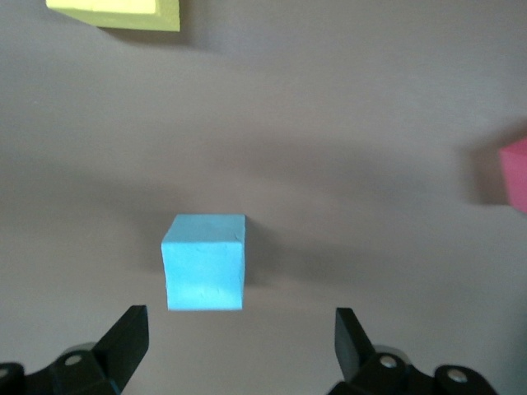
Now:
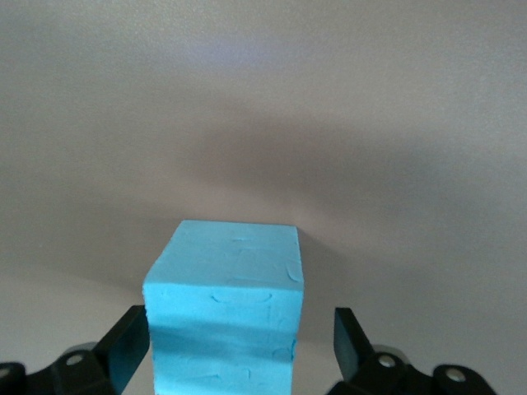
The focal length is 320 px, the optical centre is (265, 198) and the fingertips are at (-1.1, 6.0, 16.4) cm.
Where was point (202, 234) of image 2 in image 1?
[190, 221]
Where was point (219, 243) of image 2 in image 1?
[199, 224]
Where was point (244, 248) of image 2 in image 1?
[213, 226]
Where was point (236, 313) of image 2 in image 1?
[209, 257]
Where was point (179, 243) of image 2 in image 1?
[177, 225]
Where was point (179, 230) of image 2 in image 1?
[176, 219]
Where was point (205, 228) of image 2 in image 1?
[191, 218]
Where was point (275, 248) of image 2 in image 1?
[230, 225]
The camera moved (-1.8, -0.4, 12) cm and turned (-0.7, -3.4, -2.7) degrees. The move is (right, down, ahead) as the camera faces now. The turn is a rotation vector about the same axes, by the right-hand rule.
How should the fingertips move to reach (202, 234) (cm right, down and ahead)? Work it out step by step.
In image 1: (190, 221)
Lens distortion: small
Corrected for the turn = (190, 221) rotated by (0.7, 3.4, 2.7) degrees = (209, 214)
Shift in y = 214 - 234 = -20 px
Pixels from centre = 214 - 198 = 16 px
Depth = (focal length * move down - pixels from centre * move ahead) / shift = (320 * (-0.4) - 16 * 12) / (-20) = (-128 - 192) / (-20) = -320 / (-20) = 16.0 cm
Right of the camera = (x - centre x) * depth / focal length = (202 - 265) * 16.0 / 320 = -3.1 cm
Down from the camera = (y - centre y) * depth / focal length = (234 - 198) * 16.0 / 320 = 1.8 cm
From the fingertips = (right, down, depth) - fingertips = (-3.1, 1.8, 16.0) - (-1.1, 6.0, 16.4) = (-2.0, -4.2, -0.4) cm
Would closing now pinch that exact spot? no
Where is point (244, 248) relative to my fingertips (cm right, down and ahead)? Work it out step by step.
In image 1: (213, 226)
Lens distortion: small
Corrected for the turn = (213, 226) rotated by (0.7, 3.4, 2.7) degrees = (231, 220)
Shift in y = 220 - 248 = -28 px
Pixels from centre = 220 - 198 = 22 px
Depth = (focal length * move down - pixels from centre * move ahead) / shift = (320 * (-0.4) - 22 * 12) / (-28) = (-128 - 264) / (-28) = -392 / (-28) = 14.0 cm
Right of the camera = (x - centre x) * depth / focal length = (244 - 265) * 14.0 / 320 = -0.9 cm
Down from the camera = (y - centre y) * depth / focal length = (248 - 198) * 14.0 / 320 = 2.2 cm
From the fingertips = (right, down, depth) - fingertips = (-0.9, 2.2, 14.0) - (-1.1, 6.0, 16.4) = (0.2, -3.8, -2.4) cm
Would closing now pinch that exact spot? no
